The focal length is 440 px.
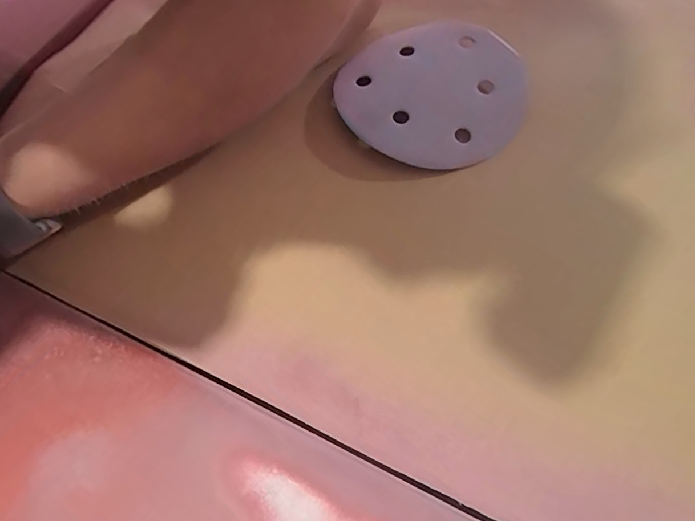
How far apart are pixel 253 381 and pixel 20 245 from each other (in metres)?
0.13

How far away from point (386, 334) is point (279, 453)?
0.241 ft

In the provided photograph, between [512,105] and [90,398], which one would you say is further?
[512,105]

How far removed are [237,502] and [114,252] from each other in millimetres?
150

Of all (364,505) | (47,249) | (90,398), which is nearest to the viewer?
(364,505)

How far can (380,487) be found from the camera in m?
0.19

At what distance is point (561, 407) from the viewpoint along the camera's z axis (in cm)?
20.0

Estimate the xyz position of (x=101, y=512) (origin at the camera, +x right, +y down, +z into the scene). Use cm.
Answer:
(-10.6, 10.9, 18.8)

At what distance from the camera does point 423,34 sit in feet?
0.95

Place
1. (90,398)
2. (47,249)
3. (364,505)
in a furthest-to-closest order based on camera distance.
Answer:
(47,249), (90,398), (364,505)

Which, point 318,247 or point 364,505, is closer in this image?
point 364,505

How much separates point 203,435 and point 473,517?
122 mm

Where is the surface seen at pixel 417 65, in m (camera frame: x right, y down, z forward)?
(0.045, -0.124, 0.278)

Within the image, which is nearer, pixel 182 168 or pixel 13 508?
pixel 13 508

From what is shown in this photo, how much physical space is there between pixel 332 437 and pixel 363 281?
0.256 feet

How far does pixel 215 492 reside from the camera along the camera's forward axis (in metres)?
0.19

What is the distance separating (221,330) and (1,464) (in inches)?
4.44

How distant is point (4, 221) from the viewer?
0.20 m

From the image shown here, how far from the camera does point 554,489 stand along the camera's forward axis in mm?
187

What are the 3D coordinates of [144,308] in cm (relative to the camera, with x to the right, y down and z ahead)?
(-10.8, 2.6, 23.0)

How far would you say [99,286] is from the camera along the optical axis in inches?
9.28

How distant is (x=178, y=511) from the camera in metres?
0.19

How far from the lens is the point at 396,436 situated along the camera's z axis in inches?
7.77
